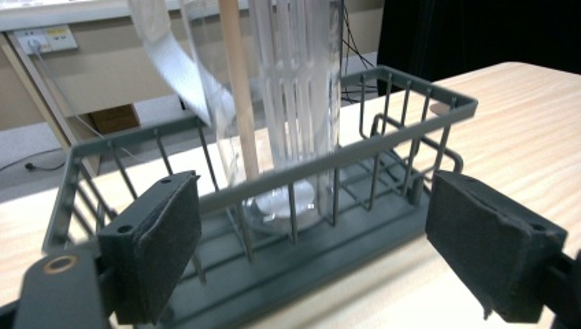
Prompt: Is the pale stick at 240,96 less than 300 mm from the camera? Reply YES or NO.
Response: YES.

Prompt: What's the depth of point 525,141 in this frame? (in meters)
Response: Around 0.324 m.

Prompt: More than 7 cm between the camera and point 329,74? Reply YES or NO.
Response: YES.

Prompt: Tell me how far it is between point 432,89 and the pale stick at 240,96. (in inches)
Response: About 5.7 in apart.

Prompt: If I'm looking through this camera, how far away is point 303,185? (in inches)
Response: Estimated at 6.4 in.

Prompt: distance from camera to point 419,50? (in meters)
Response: Estimated at 1.326 m.

